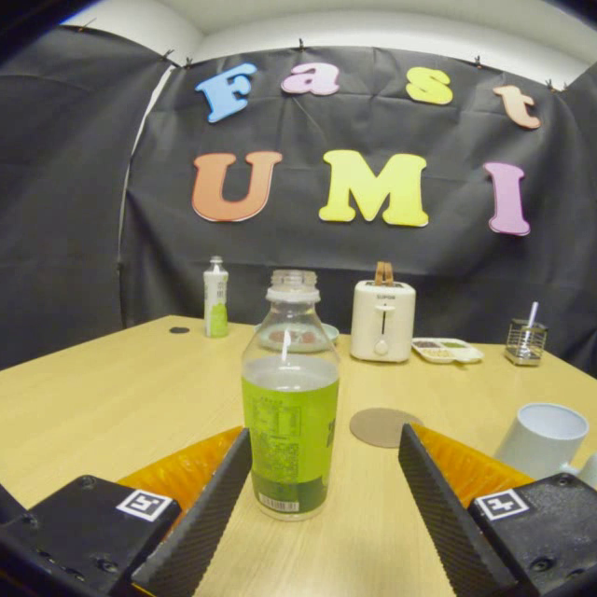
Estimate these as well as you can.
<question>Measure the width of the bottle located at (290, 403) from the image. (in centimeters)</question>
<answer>~5.3cm</answer>
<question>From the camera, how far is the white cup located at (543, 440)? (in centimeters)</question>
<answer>~16.2cm</answer>
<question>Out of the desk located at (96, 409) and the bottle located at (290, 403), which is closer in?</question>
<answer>the bottle</answer>
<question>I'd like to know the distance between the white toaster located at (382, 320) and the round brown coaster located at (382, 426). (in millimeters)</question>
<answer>~272mm</answer>
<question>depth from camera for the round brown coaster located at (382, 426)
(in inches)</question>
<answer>~13.2in</answer>
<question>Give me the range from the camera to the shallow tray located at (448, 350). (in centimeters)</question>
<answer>~62.7cm</answer>
